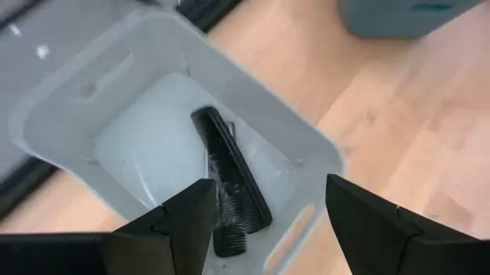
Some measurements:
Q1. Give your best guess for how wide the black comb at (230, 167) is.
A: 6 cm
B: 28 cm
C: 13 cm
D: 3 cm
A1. D: 3 cm

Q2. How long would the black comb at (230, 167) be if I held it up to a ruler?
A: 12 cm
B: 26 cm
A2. A: 12 cm

